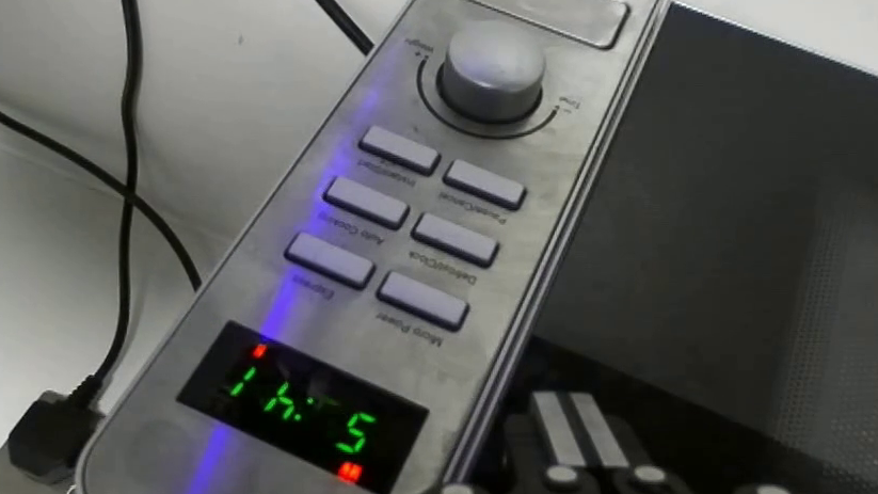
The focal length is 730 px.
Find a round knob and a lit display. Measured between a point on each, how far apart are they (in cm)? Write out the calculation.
Round knob: pixel (493, 70), depth ≈ 21.7 cm
Lit display: pixel (304, 407), depth ≈ 17.6 cm
Gap across the image ≈ 10.9 cm
Depth gap = 21.7 - 17.6 = 4.1 cm
Total distance = sqrt(gap across the image^2 + depth gap^2) = sqrt(10.9^2 + 4.1^2) = 11.6 cm
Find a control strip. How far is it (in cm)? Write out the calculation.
Location: (360, 328)
Opposite edges: (274, 190), (514, 363)
Size in pixels = sqrt((514 - 274)^2 + (363 - 190)^2) = 296 px
Actual size ≈ 8.2 cm
Distance from the camera = focal length * actual size / size in pixels = 730 * 8.2 / 296 = 20.2 cm
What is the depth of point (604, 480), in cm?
13.1
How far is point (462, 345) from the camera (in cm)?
18.7
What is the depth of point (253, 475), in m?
0.17
